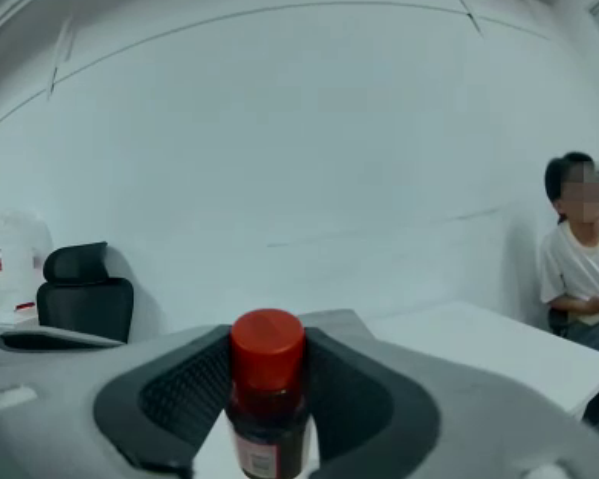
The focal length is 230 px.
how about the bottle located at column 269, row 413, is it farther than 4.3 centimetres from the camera Yes.
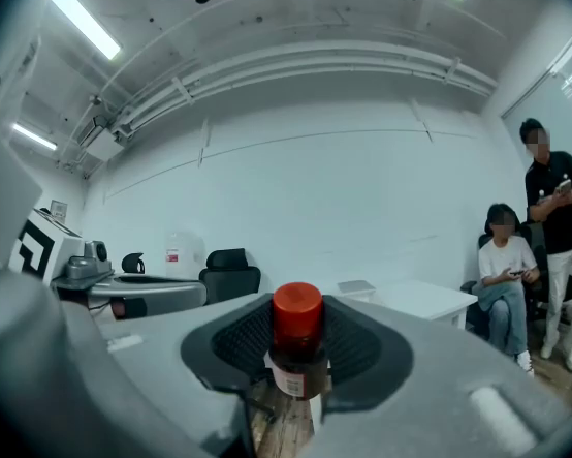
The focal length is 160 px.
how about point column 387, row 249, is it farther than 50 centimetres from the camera Yes.
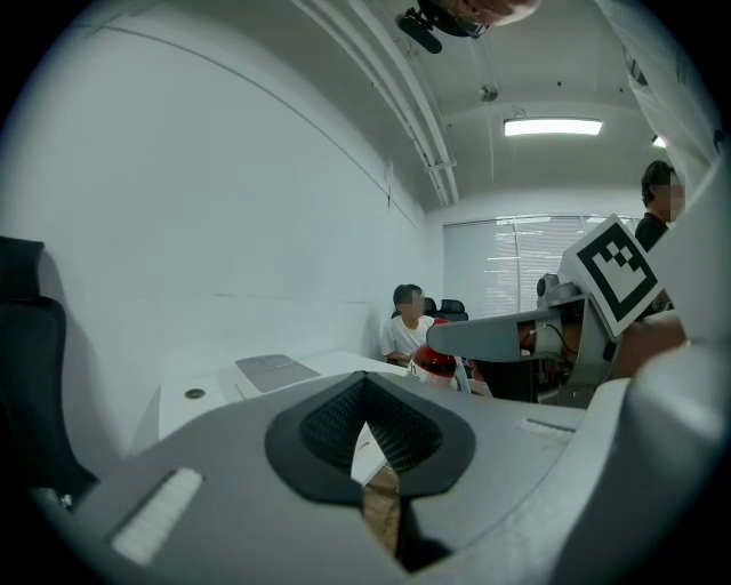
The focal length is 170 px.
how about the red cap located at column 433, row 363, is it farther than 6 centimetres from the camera Yes.
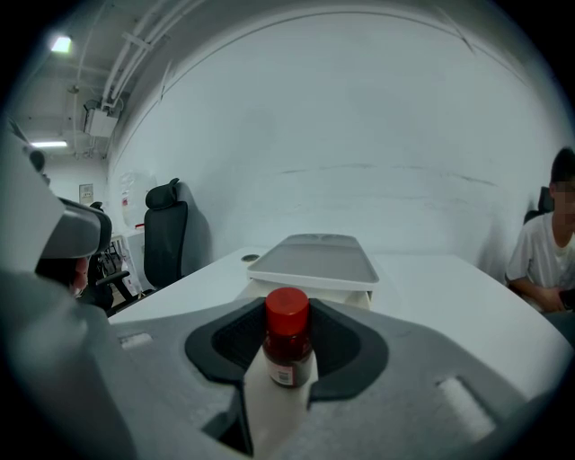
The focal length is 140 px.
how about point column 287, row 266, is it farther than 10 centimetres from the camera Yes.
